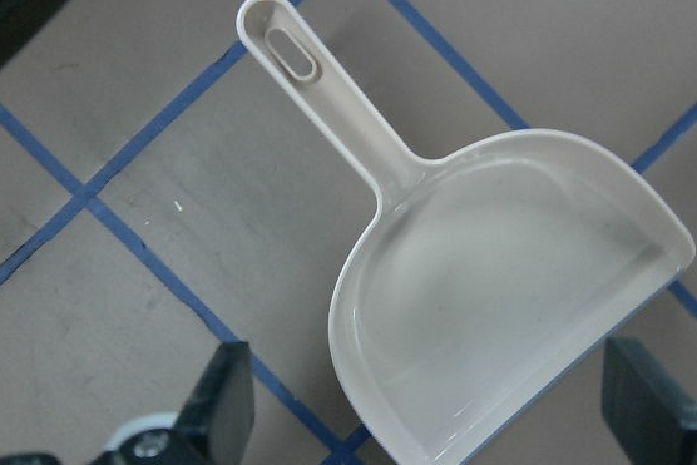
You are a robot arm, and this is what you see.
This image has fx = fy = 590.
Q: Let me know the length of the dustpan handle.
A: about 142 millimeters
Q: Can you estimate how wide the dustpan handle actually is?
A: about 33 millimeters
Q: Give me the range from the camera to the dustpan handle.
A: about 352 millimeters
